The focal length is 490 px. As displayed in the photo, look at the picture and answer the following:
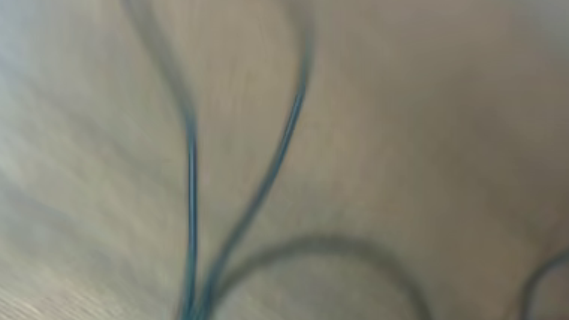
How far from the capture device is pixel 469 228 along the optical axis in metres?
0.303

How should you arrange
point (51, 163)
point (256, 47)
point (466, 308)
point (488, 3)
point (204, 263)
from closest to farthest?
point (51, 163), point (204, 263), point (256, 47), point (466, 308), point (488, 3)

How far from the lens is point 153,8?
0.237 metres

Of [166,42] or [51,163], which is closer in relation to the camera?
[51,163]

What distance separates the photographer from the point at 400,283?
0.270m

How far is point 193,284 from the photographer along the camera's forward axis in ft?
0.706

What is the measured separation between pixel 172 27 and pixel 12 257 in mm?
133

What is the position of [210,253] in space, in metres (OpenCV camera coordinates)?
(-0.035, 0.044, 0.223)

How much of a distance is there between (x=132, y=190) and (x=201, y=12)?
101mm

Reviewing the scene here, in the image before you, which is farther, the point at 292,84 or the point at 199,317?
the point at 292,84

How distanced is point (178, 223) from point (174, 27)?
98 millimetres

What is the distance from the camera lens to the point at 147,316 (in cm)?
20.2

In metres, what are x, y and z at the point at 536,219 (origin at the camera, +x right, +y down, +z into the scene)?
(0.156, 0.038, 0.331)

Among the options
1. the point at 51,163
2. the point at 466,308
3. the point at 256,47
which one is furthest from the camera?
the point at 466,308

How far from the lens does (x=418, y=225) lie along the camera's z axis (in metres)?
0.285

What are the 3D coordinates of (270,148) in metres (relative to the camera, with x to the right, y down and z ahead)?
(-0.008, -0.006, 0.251)

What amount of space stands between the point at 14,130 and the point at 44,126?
0.013 metres

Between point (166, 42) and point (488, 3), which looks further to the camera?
point (488, 3)

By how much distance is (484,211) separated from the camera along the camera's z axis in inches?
12.25

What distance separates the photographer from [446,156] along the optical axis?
0.307 meters

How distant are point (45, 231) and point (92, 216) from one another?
2.0 cm

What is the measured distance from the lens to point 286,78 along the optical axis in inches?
10.44

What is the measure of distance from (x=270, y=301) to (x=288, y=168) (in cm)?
6.7
